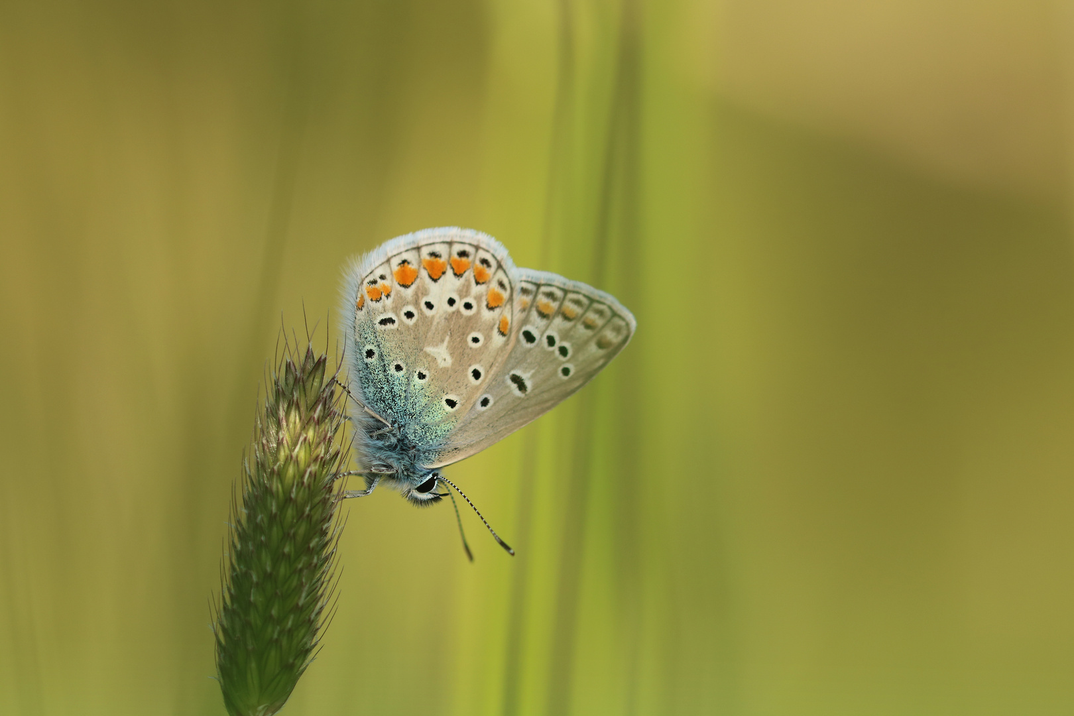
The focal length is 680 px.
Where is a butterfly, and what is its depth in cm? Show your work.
Location: (461, 352)
Edges: (355, 423), (577, 282)
Size in pixels = sqrt((577 - 355)^2 + (423 - 282)^2) = 263 px
Physical size: about 1.7 cm
Depth = focal length * physical size / size in pixels = 680 * 1.7 / 263 = 4.4 cm
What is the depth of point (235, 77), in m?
0.04
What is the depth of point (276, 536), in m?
0.03
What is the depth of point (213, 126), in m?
0.04
